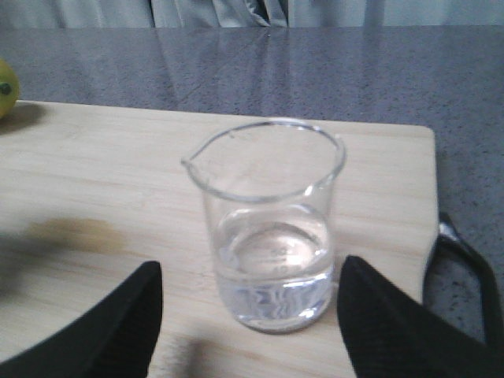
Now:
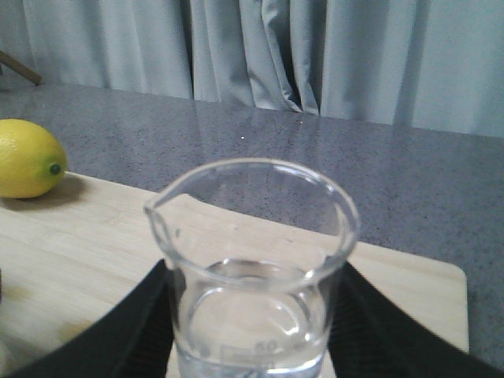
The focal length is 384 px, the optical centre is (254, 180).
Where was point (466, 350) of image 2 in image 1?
[434, 191]
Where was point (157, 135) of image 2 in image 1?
[118, 63]
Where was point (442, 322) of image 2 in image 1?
[409, 172]
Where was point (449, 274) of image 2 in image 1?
[417, 134]
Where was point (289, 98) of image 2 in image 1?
[254, 12]
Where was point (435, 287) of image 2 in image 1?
[403, 146]
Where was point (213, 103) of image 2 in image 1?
[176, 28]
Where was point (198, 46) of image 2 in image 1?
out of view
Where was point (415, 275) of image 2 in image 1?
[383, 139]
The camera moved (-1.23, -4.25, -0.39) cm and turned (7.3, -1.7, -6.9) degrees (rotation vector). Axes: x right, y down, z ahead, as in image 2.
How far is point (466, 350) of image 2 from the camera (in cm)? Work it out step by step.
Match in image 1: (434, 191)
Lens distortion: small
Without the rotation = (434, 191) rotated by (-7.3, 1.7, 6.9) degrees = (445, 264)
Parallax in y = 264 - 350 = -86 px
Pixels from centre = 264 - 180 = 84 px
Depth = (focal length · move down - pixels from centre · move ahead) / parallax = (384 · (-4.25) - 84 · (-0.39)) / (-86) = (-1632 - (-32.76)) / (-86) = -1599.24 / (-86) = 18.6 cm
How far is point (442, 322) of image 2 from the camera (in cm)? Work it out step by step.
Match in image 1: (409, 172)
Lens distortion: small
Without the rotation = (409, 172) rotated by (-7.3, 1.7, 6.9) degrees = (421, 241)
Parallax in y = 241 - 322 = -81 px
Pixels from centre = 241 - 180 = 61 px
Depth = (focal length · move down - pixels from centre · move ahead) / parallax = (384 · (-4.25) - 61 · (-0.39)) / (-81) = (-1632 - (-23.79)) / (-81) = -1608.21 / (-81) = 19.9 cm
